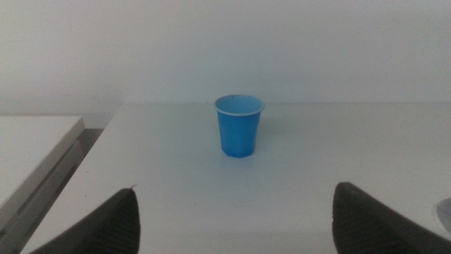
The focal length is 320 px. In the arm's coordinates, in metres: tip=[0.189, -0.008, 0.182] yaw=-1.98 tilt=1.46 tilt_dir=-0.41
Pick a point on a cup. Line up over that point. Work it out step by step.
Cup: at (239, 125)
Going straight down, the gripper lands: below the picture
Error right in the picture ≈ 0.018 m
Error up in the picture ≈ 0.289 m
Picture right, in the arm's axes = (cos(yaw), sin(yaw)) = (cos(-1.98), sin(-1.98)) = (-0.398, -0.917)
Picture up, in the arm's axes = (-sin(yaw), cos(yaw)) = (0.917, -0.398)
Move = error right × picture right + error up × picture up = 0.018 × (-0.398, -0.917) + 0.289 × (0.917, -0.398) = (0.258, -0.132) m
Target = tip + move = (0.189, -0.008) + (0.258, -0.132) = (0.447, -0.140) m
Length of the move = √(0.258² + (-0.132)²) = 0.290 m
Lined up before the move (within 0.02 m)? 0.290 ≥ 0.02, so no
